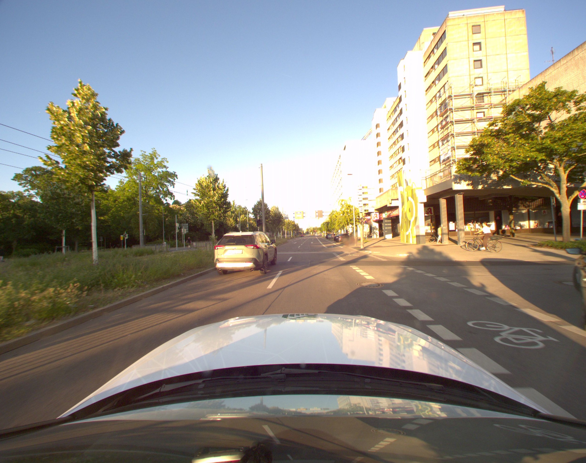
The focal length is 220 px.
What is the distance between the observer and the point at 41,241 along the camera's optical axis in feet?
129

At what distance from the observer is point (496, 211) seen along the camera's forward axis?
27.3m

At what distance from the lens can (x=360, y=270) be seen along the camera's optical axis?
8690mm

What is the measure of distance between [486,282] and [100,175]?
42.3 ft

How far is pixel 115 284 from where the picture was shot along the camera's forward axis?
612cm

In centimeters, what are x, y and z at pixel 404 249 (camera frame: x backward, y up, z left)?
(-1795, -151, -878)

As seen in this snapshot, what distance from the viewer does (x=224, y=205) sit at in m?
17.0

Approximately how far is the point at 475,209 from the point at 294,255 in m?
25.6

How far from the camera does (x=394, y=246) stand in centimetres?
2142

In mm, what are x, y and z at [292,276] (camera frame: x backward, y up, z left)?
(-7799, -1629, 160)

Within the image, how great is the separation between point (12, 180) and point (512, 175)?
328 ft

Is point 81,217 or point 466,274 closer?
point 466,274

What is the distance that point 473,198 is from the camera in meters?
27.6

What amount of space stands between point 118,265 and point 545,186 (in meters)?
26.2

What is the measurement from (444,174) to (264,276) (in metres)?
18.6

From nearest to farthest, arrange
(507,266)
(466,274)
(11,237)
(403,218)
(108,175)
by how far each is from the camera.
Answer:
1. (466,274)
2. (108,175)
3. (507,266)
4. (403,218)
5. (11,237)

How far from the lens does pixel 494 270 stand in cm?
774

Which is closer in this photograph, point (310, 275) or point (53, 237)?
point (310, 275)

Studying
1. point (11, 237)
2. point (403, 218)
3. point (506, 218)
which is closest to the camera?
point (403, 218)

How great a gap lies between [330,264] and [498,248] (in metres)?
10.5

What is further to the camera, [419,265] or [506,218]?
[506,218]

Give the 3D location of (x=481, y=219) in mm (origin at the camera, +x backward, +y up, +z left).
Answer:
(-31952, 1587, -26879)

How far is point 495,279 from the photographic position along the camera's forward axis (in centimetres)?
635
